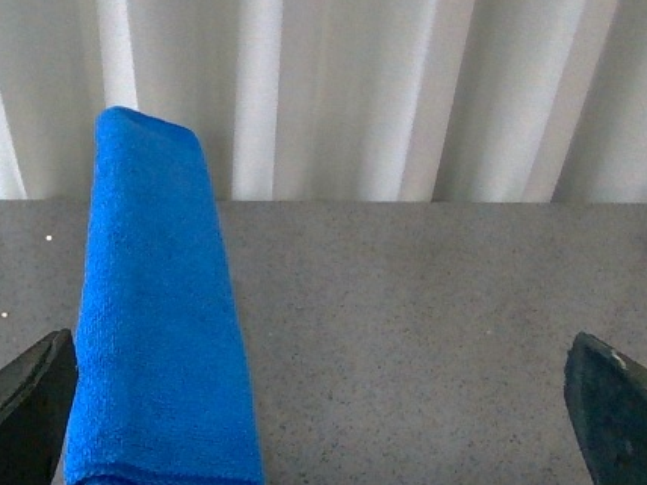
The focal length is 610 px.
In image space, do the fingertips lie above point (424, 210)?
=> no
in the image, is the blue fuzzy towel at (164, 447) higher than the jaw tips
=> no
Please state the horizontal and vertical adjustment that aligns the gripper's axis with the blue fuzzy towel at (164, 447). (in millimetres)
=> 50 mm left, 144 mm down
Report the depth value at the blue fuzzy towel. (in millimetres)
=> 263 mm
